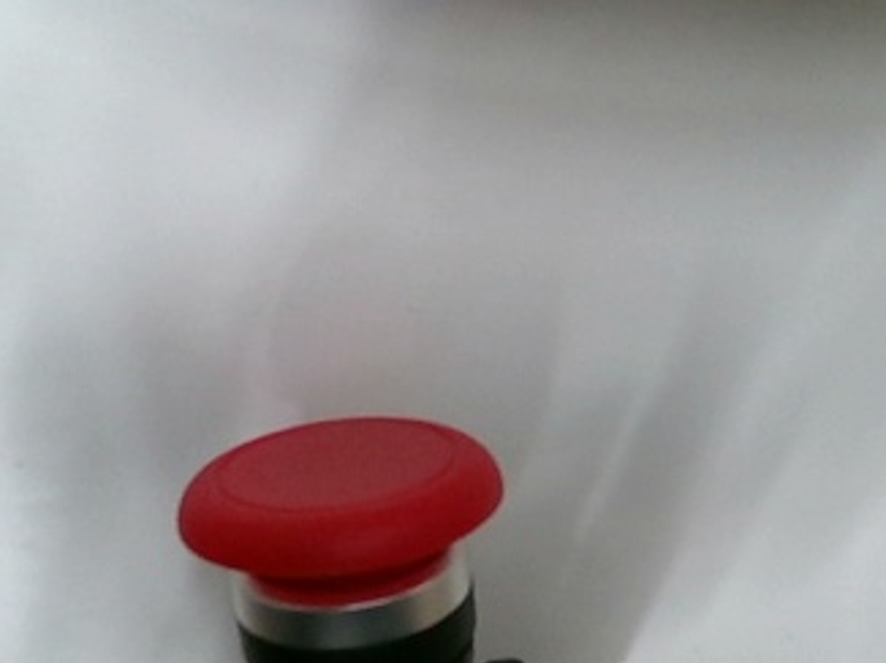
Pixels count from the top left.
Q: Tell me how wide the red cap is.
1: 20mm
2: 6mm
3: 11mm
4: 38mm
A: 4
Q: How far into the scene is the red cap, counting from the camera?
1: 250mm
2: 123mm
A: 2
